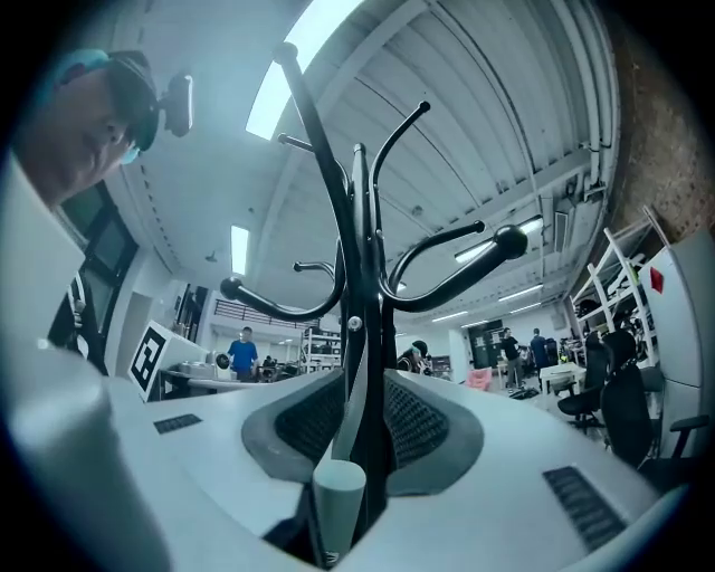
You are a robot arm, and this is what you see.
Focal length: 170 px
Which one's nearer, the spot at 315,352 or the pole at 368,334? pole at 368,334
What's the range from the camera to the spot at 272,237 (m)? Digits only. 2.23
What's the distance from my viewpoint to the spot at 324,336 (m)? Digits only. 4.09
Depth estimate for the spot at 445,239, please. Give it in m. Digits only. 0.22
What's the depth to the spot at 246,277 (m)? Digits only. 3.25
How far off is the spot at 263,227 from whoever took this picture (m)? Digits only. 2.03
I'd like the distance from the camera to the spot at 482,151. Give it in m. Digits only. 1.10
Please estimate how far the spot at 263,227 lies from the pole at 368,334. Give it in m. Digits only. 2.47
